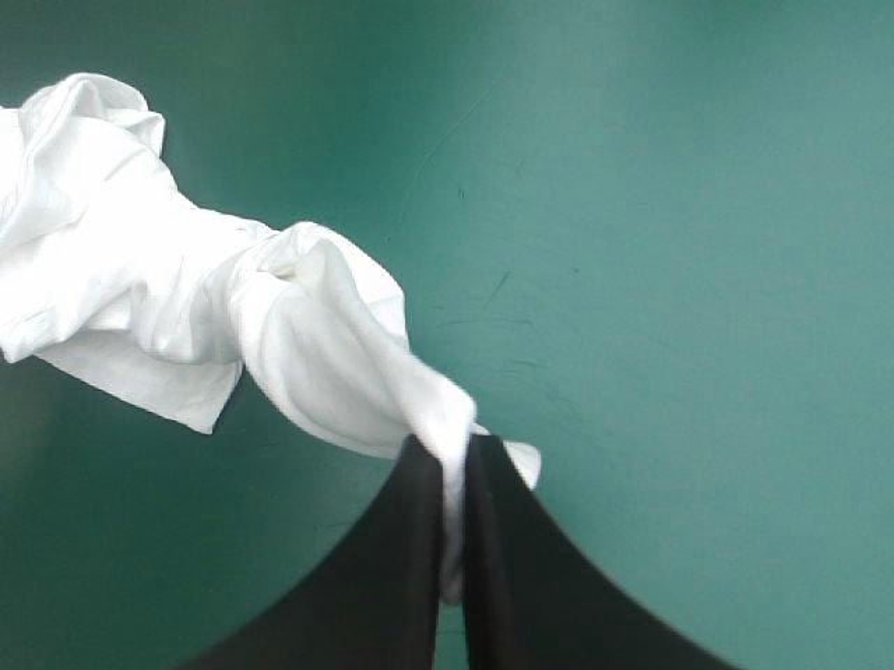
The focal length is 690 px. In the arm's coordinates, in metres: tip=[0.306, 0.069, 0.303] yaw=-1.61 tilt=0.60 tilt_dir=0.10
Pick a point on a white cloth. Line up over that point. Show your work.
White cloth: at (144, 292)
Going straight down, the gripper lands at: (488, 474)
Error right in the image ≈ -0.137 m
Error up in the image ≈ 0.071 m
Image right, in the arm's axes = (cos(yaw), sin(yaw)) = (cos(-1.61), sin(-1.61)) = (-0.039, -0.999)
Image up, in the arm's axes = (-sin(yaw), cos(yaw)) = (0.999, -0.039)
Move = error right × image right + error up × image up = -0.137 × (-0.039, -0.999) + 0.071 × (0.999, -0.039) = (0.076, 0.134) m
New position = tip + move = (0.306, 0.069) + (0.076, 0.134) = (0.382, 0.203) m
Length of the move = √(0.076² + 0.134²) = 0.154 m
Already lined up (within 0.02 m)? 0.154 ≥ 0.02, so no
